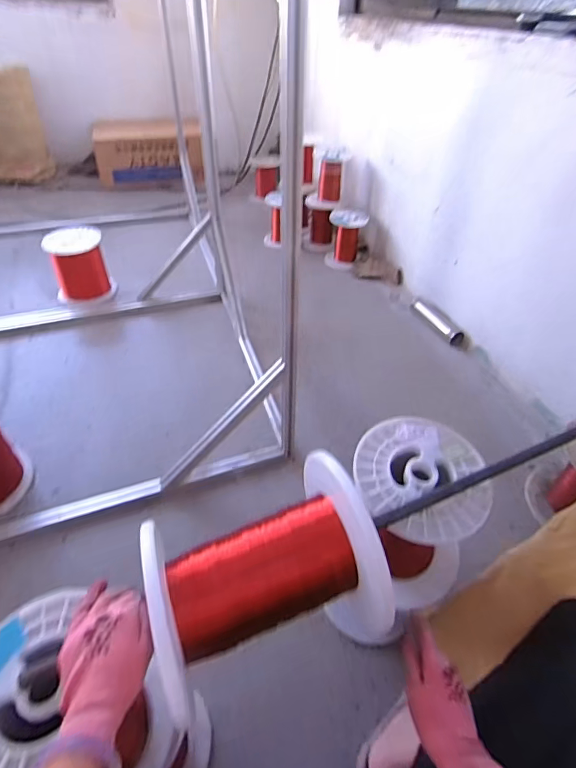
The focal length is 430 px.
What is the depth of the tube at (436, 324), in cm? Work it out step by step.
Endpoints: (413, 299), (464, 345)
Real size ≈ 26.1 cm
Size in pixels = √((464 − 413)² + (345 − 299)²) = 69 px
Distance from the camera = focal length × real size / size in pixels = 430 × 26.1 / 69 = 162.7 cm
